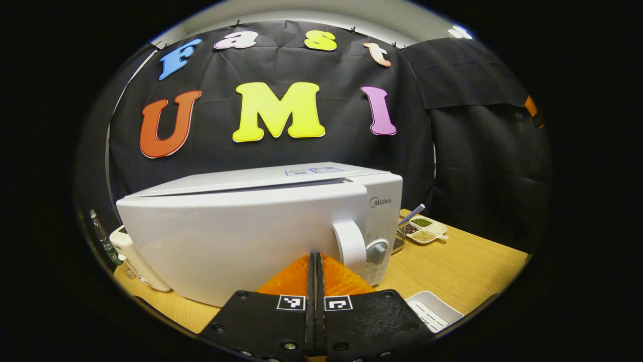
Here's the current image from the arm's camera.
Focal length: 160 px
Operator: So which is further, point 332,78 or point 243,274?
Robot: Point 332,78
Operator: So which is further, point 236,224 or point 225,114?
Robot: Point 225,114
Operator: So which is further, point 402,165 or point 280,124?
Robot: Point 402,165
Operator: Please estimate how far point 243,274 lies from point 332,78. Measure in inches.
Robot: Around 31.2 in
